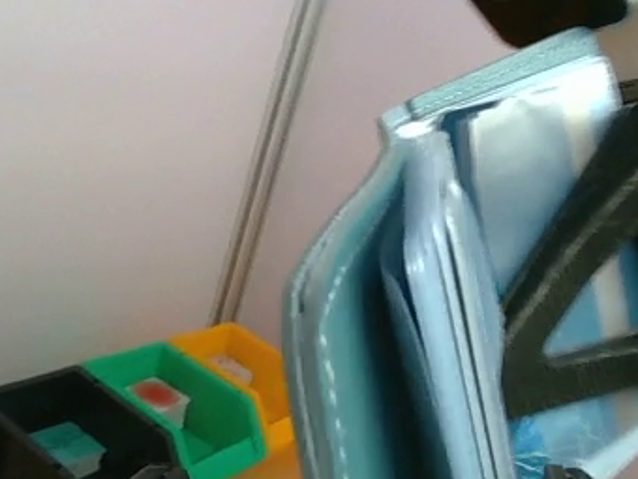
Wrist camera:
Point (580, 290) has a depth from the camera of 0.145 m.
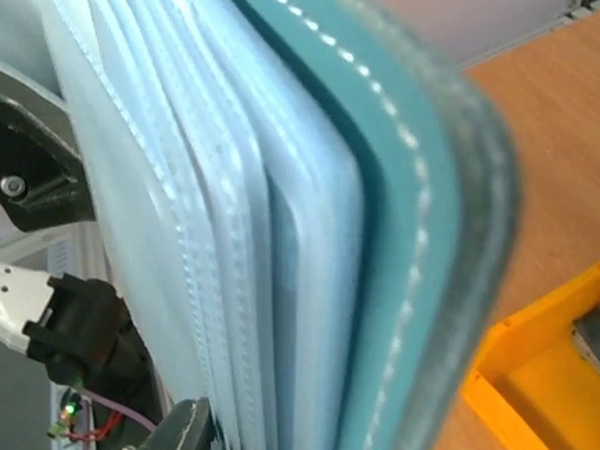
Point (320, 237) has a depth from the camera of 0.062 m.
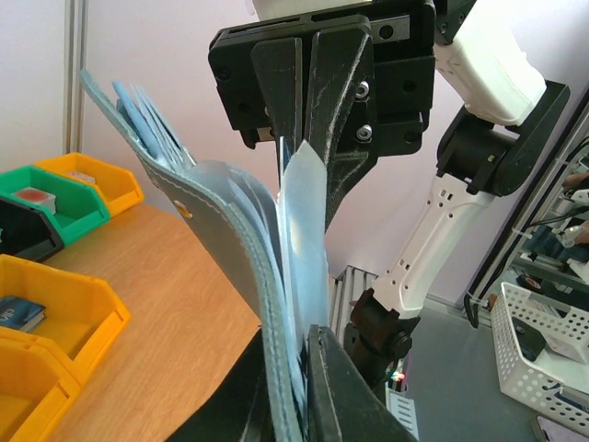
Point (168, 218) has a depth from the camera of 0.815 m.
